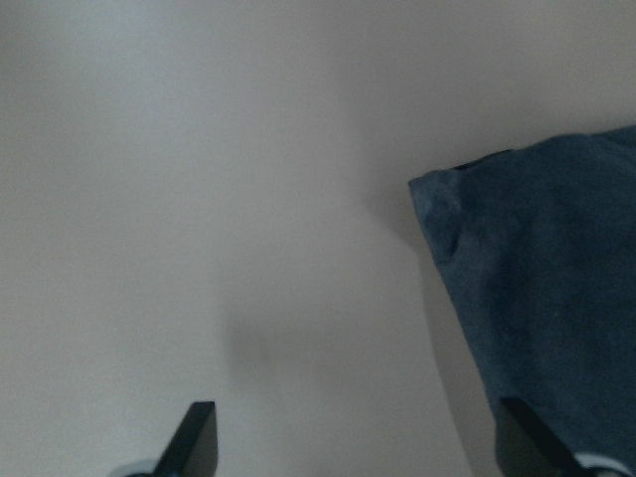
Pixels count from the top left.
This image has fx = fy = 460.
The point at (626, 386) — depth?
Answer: The camera is 18.5 cm from the point at (626, 386).
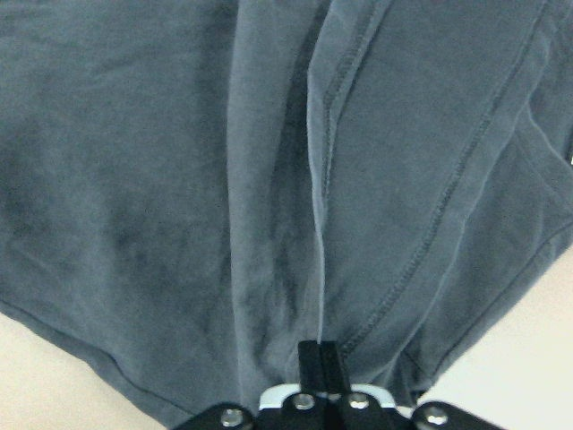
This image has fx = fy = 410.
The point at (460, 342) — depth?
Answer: The camera is 22.1 cm from the point at (460, 342).
